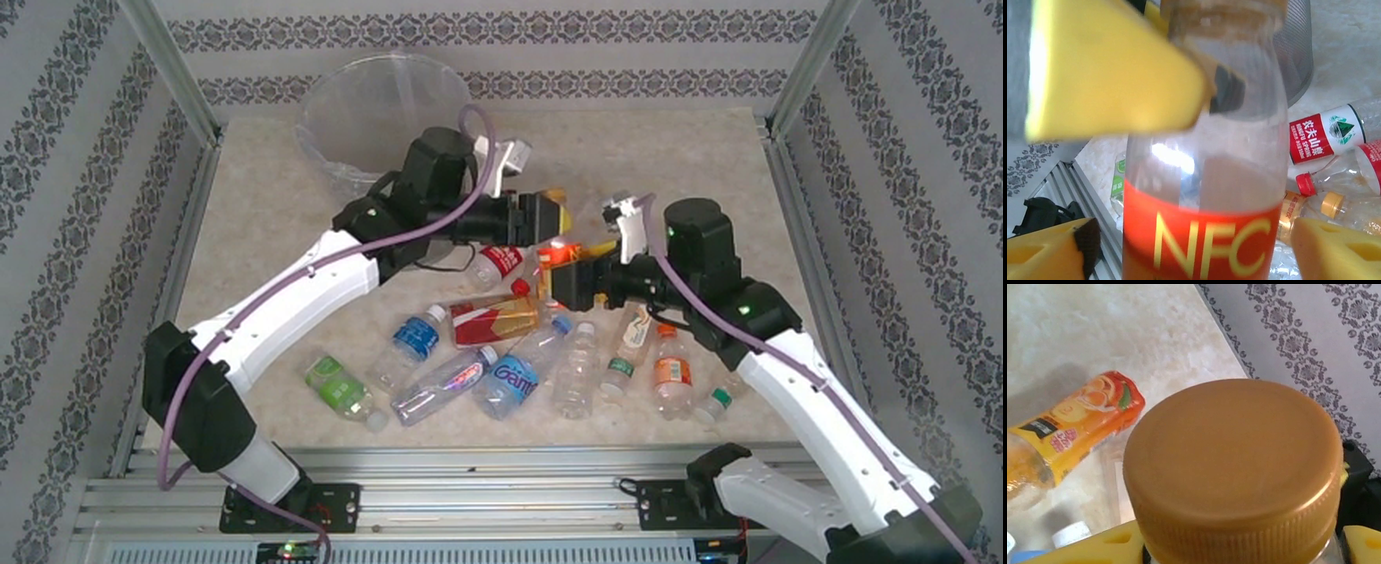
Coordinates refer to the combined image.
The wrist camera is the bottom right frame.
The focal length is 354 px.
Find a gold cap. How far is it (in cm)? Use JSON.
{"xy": [1234, 465], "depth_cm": 6.6}
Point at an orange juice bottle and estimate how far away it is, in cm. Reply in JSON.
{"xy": [1064, 430], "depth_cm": 30.3}
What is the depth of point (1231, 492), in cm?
6.1
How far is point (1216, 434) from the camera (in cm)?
7.2
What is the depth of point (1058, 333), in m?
0.391
